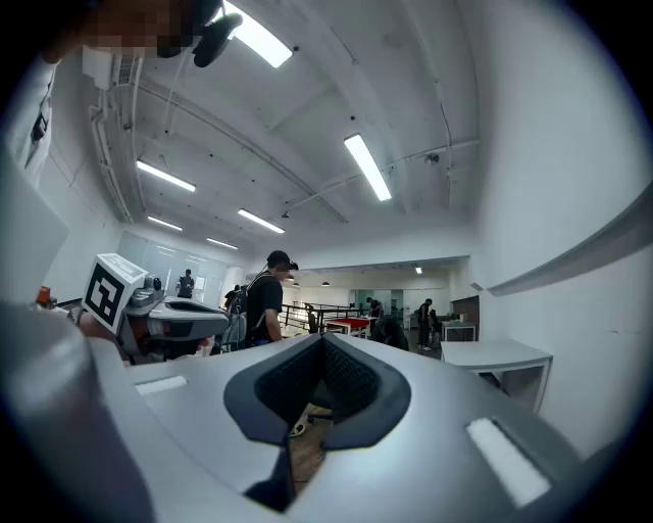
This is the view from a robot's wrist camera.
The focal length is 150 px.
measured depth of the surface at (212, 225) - 15 ft
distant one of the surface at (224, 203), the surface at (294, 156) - the surface at (224, 203)
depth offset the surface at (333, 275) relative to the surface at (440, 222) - 8 ft
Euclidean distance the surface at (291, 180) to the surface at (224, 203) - 8 ft
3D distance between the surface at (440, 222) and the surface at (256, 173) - 13 ft
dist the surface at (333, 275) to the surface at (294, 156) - 12 ft
